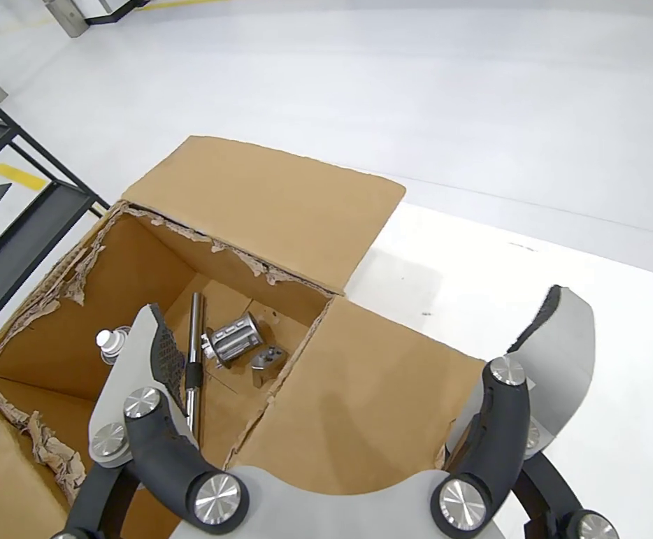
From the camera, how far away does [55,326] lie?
37.5cm

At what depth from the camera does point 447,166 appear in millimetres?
1376

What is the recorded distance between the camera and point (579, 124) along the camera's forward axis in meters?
1.299

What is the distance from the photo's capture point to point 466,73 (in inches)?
64.79

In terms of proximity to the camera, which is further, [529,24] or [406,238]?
[529,24]

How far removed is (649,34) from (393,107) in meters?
1.380

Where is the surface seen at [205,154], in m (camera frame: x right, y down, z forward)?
(-0.138, -0.125, 0.388)

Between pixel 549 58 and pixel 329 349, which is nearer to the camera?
pixel 329 349

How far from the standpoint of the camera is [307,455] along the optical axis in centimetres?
21.1

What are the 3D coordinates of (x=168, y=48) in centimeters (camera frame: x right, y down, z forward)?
(-131.9, -180.7, 284.4)

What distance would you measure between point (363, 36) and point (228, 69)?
93.3cm

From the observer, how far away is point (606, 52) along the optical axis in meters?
1.470

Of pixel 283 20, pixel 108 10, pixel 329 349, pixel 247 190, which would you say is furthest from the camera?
pixel 108 10

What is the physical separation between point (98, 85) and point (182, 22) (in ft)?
3.054

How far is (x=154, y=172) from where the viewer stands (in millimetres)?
399

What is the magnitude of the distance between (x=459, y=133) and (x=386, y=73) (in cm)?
65.4

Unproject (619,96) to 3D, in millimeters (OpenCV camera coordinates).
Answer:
(1272, -758, 1311)

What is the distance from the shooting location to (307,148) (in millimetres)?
1687

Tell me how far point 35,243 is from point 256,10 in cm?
250.9

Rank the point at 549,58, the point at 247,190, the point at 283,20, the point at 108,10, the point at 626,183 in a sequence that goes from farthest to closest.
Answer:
the point at 108,10 → the point at 283,20 → the point at 549,58 → the point at 626,183 → the point at 247,190

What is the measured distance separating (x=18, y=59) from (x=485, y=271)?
579.6 centimetres

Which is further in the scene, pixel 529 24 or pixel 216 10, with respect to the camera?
pixel 216 10

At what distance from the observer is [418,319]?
15.36 inches
